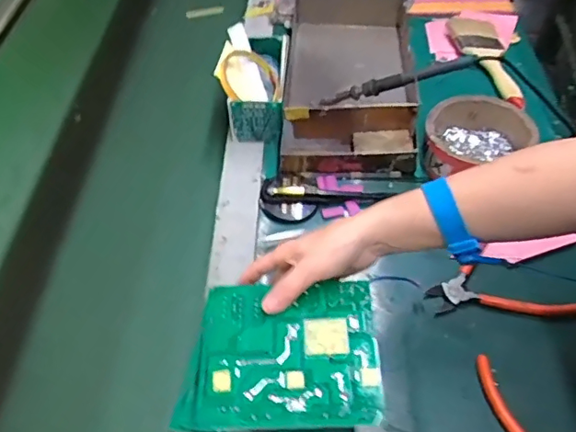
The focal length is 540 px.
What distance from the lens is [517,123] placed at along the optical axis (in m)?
0.655

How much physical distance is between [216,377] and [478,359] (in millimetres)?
242

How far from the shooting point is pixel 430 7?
2.938 ft

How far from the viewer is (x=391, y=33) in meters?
0.842

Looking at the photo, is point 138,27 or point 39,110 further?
point 138,27

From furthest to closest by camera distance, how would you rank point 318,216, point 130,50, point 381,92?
1. point 130,50
2. point 381,92
3. point 318,216

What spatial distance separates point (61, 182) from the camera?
2.224 ft

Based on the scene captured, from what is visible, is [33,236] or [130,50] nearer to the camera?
[33,236]

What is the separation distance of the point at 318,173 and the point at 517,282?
0.813ft

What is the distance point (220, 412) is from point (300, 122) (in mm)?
376

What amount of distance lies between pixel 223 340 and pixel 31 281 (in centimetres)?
28.1

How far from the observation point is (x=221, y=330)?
0.424m

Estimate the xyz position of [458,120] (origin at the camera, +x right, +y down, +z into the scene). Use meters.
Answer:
(0.213, -0.119, 0.679)

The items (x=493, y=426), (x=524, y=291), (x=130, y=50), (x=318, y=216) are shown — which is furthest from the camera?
(x=130, y=50)

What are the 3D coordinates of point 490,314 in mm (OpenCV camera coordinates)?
(198, 96, 535)

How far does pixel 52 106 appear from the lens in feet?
2.483

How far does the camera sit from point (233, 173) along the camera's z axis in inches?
26.04

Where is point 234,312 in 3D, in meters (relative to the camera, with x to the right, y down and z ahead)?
(-0.043, 0.077, 0.433)

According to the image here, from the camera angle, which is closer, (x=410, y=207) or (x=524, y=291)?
(x=410, y=207)

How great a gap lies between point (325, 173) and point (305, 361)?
29.2cm

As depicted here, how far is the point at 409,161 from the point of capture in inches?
24.65

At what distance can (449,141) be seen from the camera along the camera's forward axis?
0.675 metres

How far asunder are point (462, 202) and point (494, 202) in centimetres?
2.4
